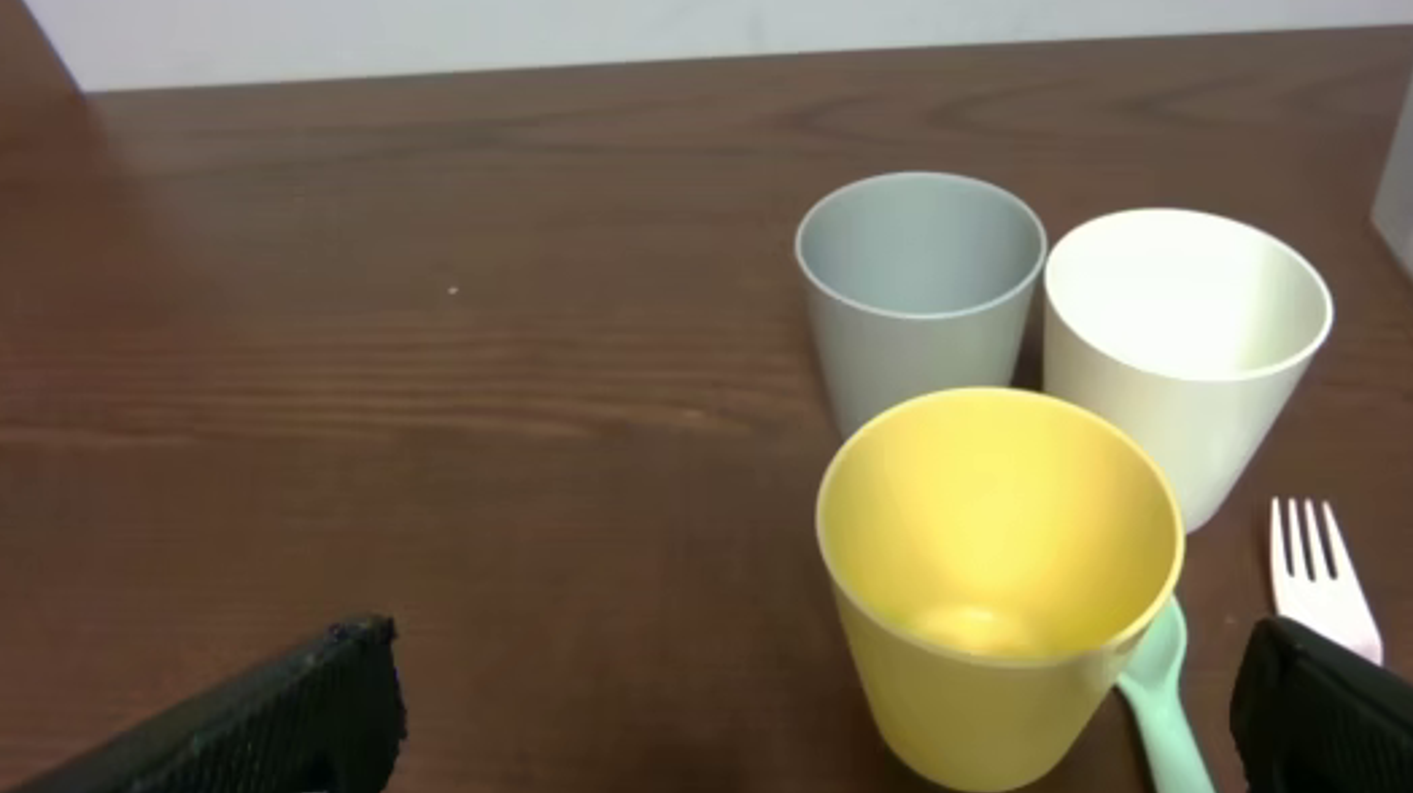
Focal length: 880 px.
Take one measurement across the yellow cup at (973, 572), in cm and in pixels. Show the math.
True size ≈ 7.2 cm
Opposite edges: (824, 479), (1121, 665)
Size in the image = sqrt((1121 - 824)^2 + (665 - 479)^2) = 350 px
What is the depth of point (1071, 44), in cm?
56.9
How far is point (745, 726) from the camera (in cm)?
24.1
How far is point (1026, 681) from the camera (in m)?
0.167
